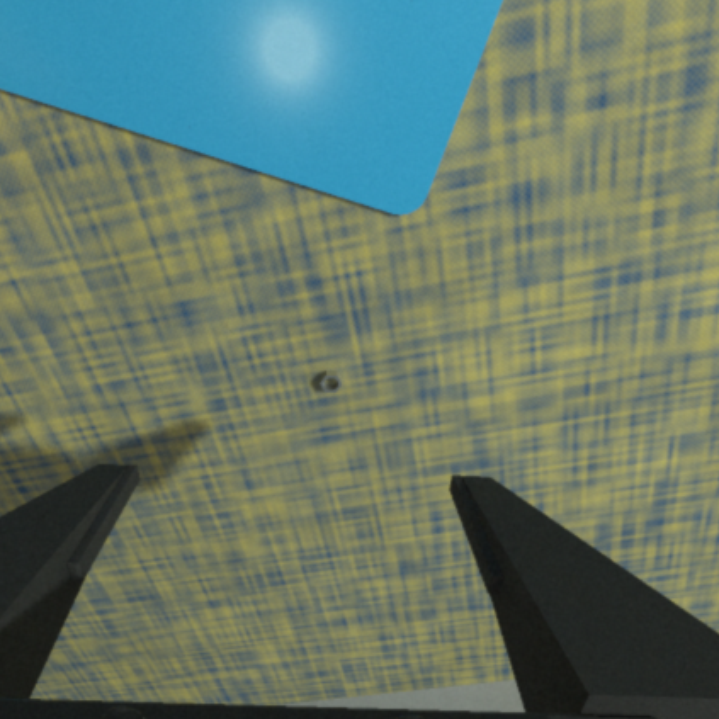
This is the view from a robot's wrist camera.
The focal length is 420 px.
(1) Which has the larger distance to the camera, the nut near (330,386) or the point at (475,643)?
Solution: the point at (475,643)
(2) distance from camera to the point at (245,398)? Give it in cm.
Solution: 21.1 cm
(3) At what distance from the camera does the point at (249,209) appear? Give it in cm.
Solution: 16.8 cm
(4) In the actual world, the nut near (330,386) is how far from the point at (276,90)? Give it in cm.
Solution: 13.2 cm
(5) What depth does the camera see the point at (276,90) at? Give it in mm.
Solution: 146 mm
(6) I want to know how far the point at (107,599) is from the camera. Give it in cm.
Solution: 27.6 cm
